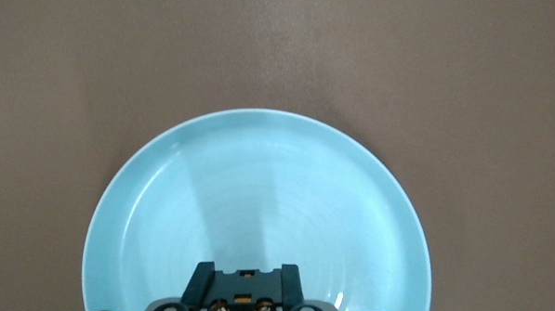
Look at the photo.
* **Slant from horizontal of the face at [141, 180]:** 39°
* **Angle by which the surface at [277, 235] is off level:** 1°
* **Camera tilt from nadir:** 3°
